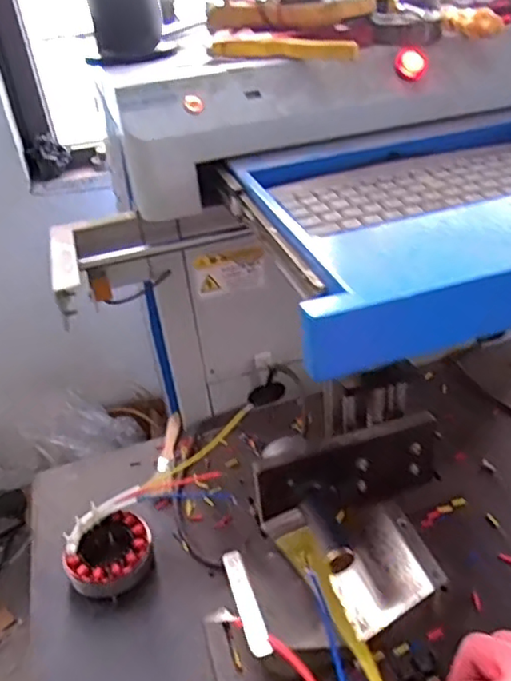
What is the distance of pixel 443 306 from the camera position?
1.266ft

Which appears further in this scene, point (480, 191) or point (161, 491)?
point (161, 491)

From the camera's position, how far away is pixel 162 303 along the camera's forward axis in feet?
2.366

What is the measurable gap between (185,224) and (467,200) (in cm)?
30.3

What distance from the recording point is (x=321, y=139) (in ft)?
1.962

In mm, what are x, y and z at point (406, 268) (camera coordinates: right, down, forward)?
(100, -47, 393)

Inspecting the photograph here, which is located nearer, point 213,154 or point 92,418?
point 213,154

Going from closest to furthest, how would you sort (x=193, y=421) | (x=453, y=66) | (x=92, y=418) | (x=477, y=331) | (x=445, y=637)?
(x=477, y=331), (x=445, y=637), (x=453, y=66), (x=193, y=421), (x=92, y=418)

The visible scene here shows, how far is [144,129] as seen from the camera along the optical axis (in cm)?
56.0

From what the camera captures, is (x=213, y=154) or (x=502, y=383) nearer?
(x=213, y=154)

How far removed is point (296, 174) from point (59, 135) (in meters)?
1.030

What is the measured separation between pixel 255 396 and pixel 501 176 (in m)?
0.426

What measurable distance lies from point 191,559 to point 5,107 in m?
1.028

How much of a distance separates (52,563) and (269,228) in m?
0.443

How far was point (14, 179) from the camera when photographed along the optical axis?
1.293 m

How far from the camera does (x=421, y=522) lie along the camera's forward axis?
0.661 meters

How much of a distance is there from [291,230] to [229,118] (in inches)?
7.23

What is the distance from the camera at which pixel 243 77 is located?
0.583 meters

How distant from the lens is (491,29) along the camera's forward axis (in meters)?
0.601

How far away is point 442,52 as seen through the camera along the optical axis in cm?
62.2

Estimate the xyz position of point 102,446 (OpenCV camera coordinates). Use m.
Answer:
(-0.359, 0.249, 1.436)

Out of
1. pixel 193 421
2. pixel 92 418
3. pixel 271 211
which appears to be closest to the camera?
pixel 271 211

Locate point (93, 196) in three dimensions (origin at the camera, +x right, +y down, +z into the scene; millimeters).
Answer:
(-357, -318, 1325)
